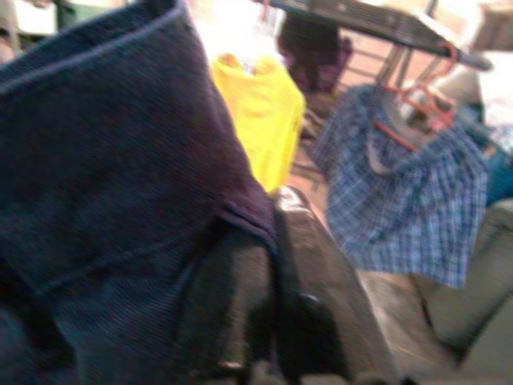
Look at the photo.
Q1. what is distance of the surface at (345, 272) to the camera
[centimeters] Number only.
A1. 6.1

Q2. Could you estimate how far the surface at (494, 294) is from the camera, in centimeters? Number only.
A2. 85.0

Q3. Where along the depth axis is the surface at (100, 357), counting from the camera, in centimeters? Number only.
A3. 7.3

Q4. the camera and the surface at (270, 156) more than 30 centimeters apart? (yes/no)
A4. Yes

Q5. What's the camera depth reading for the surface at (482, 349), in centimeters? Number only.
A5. 84.0

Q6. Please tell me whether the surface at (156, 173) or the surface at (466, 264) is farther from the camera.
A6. surface at (466, 264)

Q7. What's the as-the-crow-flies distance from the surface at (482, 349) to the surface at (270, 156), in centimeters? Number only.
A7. 76.4

